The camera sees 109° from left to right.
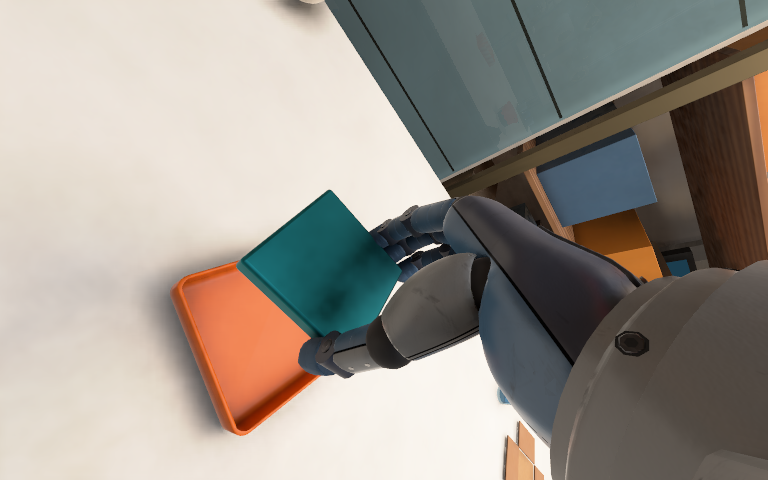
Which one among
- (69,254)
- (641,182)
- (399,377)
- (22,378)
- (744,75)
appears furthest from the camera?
(641,182)

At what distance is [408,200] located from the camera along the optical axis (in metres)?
0.526

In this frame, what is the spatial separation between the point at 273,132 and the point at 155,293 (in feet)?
0.721

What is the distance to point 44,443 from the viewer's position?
0.532 ft

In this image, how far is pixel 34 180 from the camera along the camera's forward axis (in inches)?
7.40

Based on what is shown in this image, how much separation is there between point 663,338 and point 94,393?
0.283 meters

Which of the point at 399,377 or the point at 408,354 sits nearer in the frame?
the point at 408,354

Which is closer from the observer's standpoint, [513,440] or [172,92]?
[172,92]

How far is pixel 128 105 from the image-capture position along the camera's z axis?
0.786 feet

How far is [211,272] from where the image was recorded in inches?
8.91

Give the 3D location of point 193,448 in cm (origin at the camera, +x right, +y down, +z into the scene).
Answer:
(-14.4, 15.7, 20.8)

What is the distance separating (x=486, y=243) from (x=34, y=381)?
0.877 feet

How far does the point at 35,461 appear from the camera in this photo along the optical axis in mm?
158

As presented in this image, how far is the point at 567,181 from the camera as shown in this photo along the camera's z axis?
1017 millimetres

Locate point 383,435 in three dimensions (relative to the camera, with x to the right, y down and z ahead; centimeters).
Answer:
(-0.1, 23.7, 33.5)

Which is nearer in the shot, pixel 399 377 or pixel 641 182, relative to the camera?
pixel 399 377

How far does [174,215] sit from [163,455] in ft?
0.597

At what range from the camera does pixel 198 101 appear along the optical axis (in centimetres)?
28.5

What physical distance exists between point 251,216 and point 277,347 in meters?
0.137

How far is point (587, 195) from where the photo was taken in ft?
3.350

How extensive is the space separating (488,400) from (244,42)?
27.54 inches

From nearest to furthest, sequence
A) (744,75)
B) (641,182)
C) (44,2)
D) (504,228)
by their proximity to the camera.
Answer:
1. (504,228)
2. (44,2)
3. (744,75)
4. (641,182)

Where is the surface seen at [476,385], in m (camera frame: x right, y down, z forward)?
(0.173, 0.272, 0.517)
